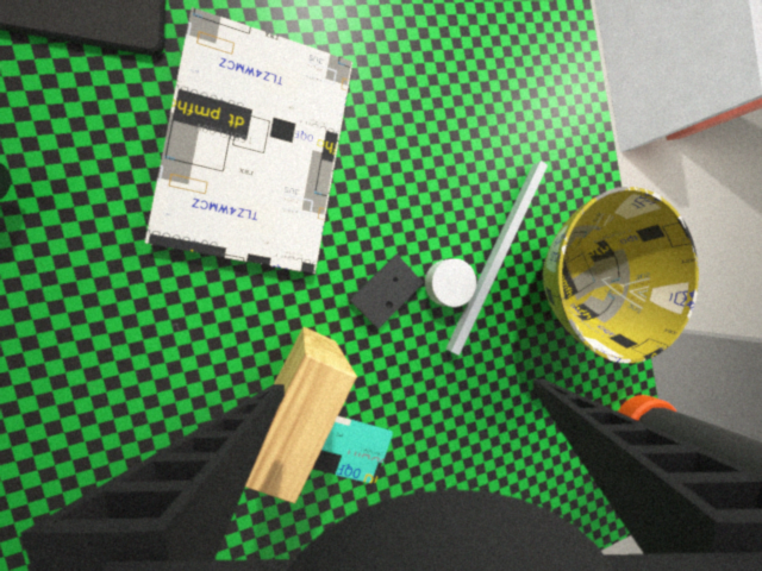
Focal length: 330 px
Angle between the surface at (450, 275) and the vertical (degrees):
90
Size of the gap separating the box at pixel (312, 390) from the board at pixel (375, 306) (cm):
3.8
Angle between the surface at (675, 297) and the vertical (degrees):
22
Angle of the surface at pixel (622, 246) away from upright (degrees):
37
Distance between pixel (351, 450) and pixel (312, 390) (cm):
16.6
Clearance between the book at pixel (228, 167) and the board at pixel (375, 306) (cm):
4.2
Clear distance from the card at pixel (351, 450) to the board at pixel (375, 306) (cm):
9.3
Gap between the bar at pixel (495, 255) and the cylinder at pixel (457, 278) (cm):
0.8
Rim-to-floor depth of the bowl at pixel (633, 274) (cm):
7.2
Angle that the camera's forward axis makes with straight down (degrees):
14
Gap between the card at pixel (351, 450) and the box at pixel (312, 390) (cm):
1.0
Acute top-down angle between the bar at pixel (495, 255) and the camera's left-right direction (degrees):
63
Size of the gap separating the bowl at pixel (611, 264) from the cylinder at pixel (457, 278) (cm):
6.6
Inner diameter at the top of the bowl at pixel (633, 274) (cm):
15.9
